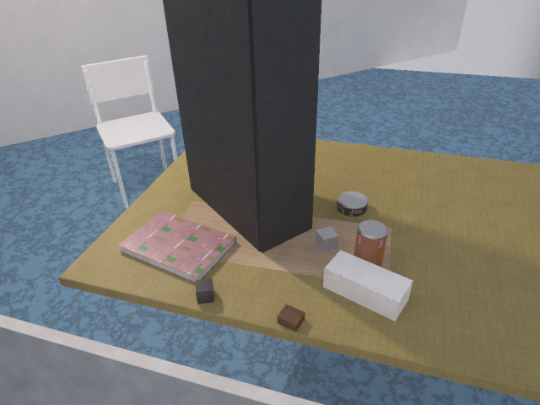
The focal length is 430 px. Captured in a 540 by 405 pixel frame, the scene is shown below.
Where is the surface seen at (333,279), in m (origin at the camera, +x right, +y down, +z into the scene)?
(0.139, 0.168, 0.935)

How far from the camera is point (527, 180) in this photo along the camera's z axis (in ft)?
4.330

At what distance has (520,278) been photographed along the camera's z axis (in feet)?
3.214

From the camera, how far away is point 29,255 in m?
2.491

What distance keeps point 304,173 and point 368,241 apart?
0.224 m

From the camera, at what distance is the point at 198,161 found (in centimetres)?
119.0

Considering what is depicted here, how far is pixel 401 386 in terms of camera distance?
5.794ft

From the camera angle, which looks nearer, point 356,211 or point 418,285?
point 418,285

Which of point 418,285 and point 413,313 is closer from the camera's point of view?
point 413,313

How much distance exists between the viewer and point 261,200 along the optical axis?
3.214 feet

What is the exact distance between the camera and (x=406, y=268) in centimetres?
101.2

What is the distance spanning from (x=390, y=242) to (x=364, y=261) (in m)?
0.172

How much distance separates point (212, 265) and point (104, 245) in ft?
0.992

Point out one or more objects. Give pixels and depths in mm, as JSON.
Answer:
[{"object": "cube", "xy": [326, 239], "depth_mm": 1043}, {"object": "can", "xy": [371, 241], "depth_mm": 926}, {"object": "box", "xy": [367, 284], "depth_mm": 891}]

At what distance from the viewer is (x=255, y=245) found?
3.545ft

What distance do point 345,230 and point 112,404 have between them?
2.229 feet

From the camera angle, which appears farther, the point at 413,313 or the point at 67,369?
the point at 413,313

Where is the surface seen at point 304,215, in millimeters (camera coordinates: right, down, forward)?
(87, 34, 1099)
